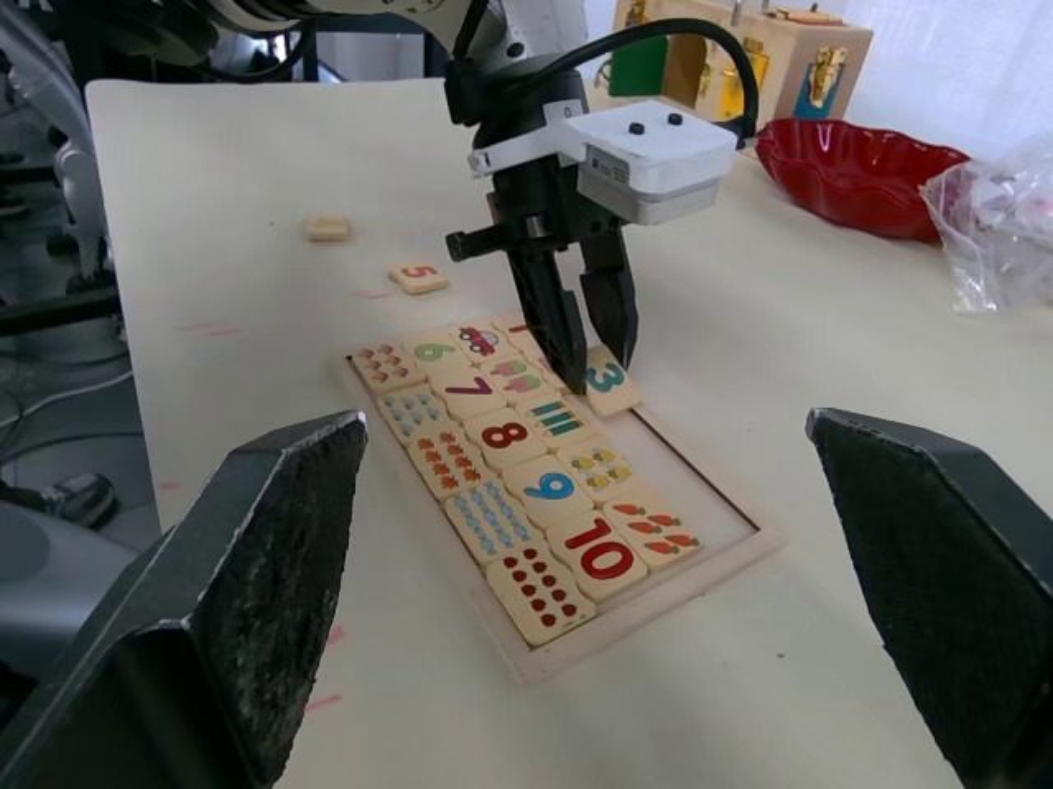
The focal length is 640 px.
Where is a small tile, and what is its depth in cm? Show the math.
Location: (532, 584)
Edge pixels: (514, 552), (565, 631)
Size in the image = √((565 − 514)² + (631 − 552)²) = 94 px
Physical size ≈ 3.5 cm
Distance = focal length × physical size ÷ size in the image = 640 × 3.5 ÷ 94 = 23.8 cm
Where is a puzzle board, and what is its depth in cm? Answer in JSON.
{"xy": [571, 521], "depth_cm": 25.8}
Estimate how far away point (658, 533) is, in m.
0.257
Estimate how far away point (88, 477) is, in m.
1.118
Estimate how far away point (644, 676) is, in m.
0.212
